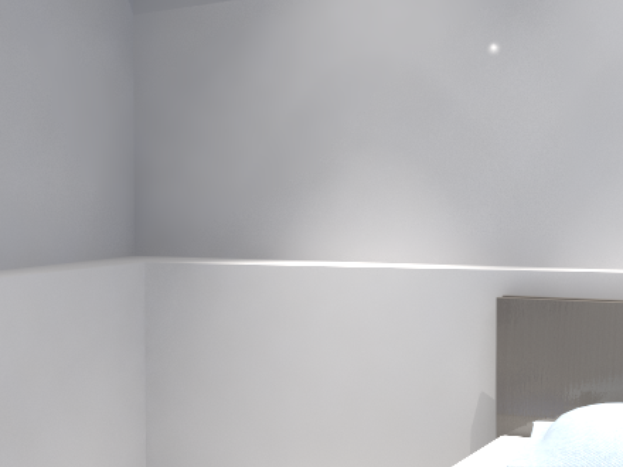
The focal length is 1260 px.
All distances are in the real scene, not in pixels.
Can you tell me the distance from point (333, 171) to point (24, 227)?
1.06 metres

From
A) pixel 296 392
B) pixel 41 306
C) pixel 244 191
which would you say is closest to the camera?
pixel 41 306

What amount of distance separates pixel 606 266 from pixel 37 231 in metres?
1.83

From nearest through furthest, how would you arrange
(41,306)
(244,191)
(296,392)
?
(41,306) < (296,392) < (244,191)

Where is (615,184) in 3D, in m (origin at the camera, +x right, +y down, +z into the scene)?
(0.93, -0.15, 3.91)

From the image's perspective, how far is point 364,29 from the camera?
423 cm

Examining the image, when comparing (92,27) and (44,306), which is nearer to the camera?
(44,306)

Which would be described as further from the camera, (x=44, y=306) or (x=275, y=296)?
(x=275, y=296)

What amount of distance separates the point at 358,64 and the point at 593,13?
2.62 feet

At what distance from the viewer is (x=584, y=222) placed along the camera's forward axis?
3955 mm

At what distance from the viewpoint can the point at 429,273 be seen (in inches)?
158

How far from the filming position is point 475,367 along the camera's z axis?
3.97 meters

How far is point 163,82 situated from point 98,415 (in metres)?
1.25

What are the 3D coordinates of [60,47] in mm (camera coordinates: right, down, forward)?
(-861, -637, 4229)

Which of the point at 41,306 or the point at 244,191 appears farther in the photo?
the point at 244,191

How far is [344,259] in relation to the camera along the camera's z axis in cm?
431

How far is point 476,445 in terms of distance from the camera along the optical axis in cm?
398

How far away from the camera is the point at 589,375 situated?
3739mm

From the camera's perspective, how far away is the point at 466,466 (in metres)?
3.41

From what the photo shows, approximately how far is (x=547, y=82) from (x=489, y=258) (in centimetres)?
59

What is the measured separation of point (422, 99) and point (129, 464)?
5.15 ft

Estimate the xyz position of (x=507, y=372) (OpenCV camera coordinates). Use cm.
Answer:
(58, 41, 384)

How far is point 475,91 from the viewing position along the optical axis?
4081 mm
